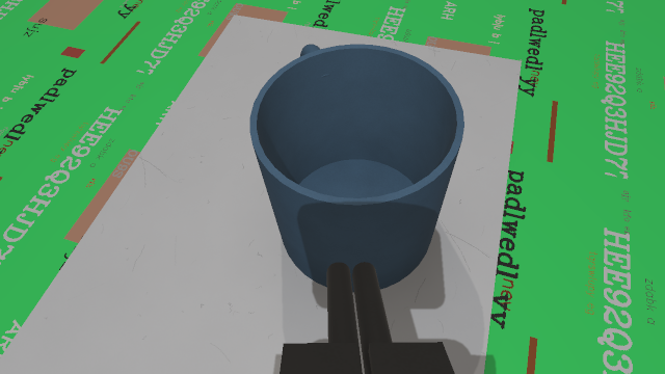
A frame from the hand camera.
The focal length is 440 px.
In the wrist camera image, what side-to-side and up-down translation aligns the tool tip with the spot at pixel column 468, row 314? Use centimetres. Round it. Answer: Correction is 7 cm to the right and 6 cm down.
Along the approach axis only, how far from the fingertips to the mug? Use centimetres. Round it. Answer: 14 cm ahead.
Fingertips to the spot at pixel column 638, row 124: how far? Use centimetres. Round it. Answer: 26 cm, roughly.
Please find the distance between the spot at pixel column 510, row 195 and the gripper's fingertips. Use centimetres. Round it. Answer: Something like 16 cm.
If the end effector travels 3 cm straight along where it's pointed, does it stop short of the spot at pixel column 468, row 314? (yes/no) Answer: yes
